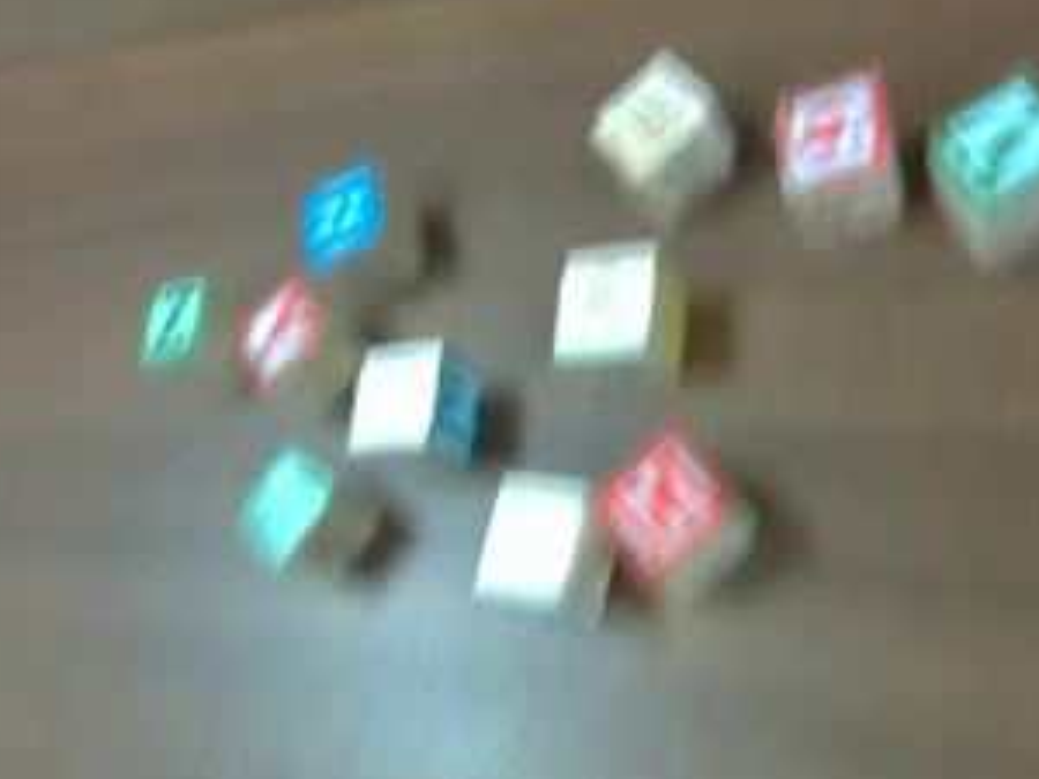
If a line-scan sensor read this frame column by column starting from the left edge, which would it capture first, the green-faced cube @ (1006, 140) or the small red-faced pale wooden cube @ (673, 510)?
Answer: the small red-faced pale wooden cube
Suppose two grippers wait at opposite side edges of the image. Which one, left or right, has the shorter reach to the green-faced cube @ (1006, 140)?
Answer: right
